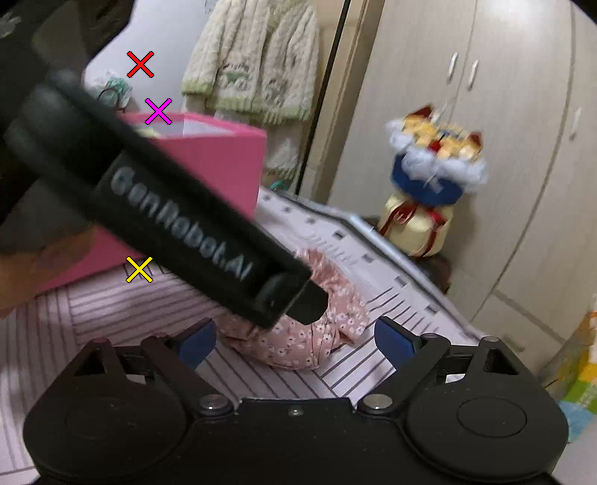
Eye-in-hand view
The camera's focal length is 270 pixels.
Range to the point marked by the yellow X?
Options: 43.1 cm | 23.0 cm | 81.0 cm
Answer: 23.0 cm
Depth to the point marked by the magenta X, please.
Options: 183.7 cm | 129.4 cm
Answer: 129.4 cm
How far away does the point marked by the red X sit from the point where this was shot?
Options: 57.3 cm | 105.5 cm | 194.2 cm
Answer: 105.5 cm
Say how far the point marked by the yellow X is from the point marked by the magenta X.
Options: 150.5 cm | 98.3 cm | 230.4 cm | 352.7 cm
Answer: 150.5 cm
